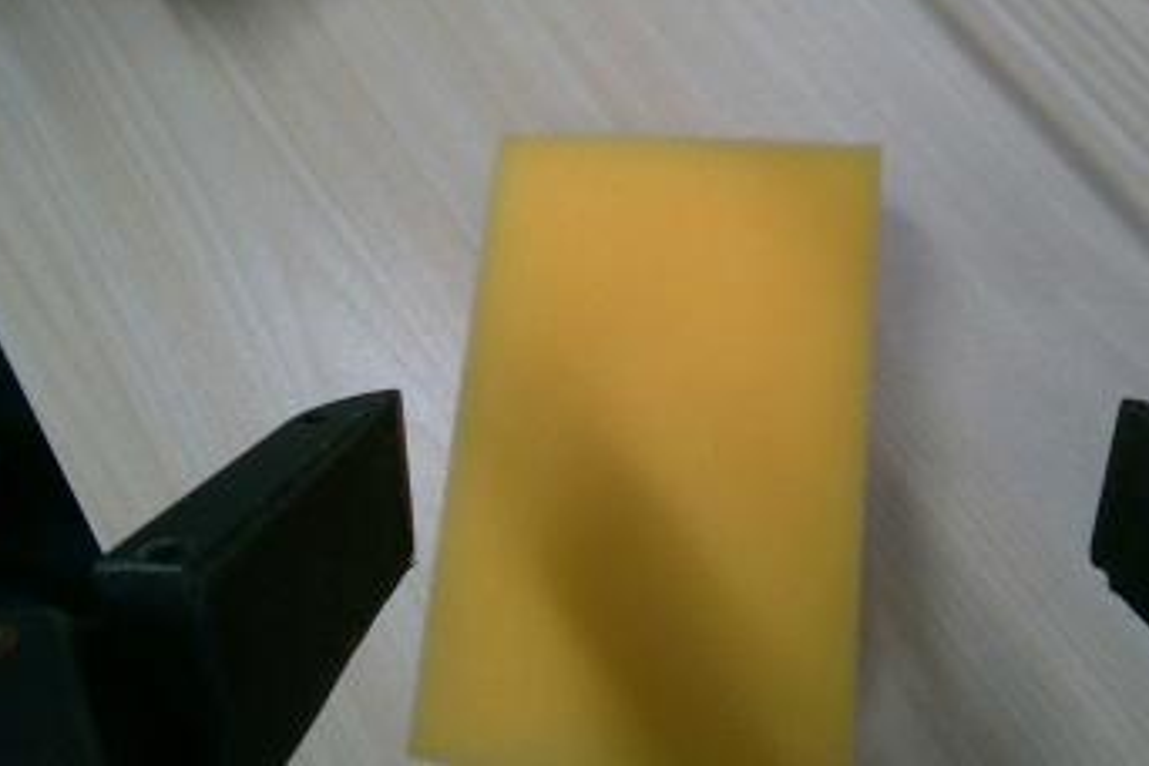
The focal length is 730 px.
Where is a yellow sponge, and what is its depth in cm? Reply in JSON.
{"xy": [640, 619], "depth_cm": 11.4}
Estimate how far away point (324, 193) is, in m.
0.172
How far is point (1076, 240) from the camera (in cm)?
14.6
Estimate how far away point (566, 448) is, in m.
0.121
